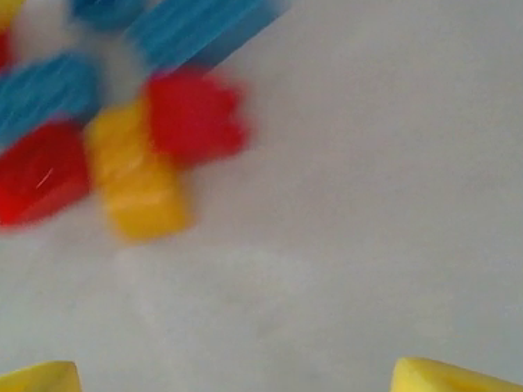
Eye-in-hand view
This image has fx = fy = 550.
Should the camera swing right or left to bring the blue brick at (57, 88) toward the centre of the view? Left.
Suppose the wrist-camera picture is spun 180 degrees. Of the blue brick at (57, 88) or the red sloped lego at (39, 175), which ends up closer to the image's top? The red sloped lego.
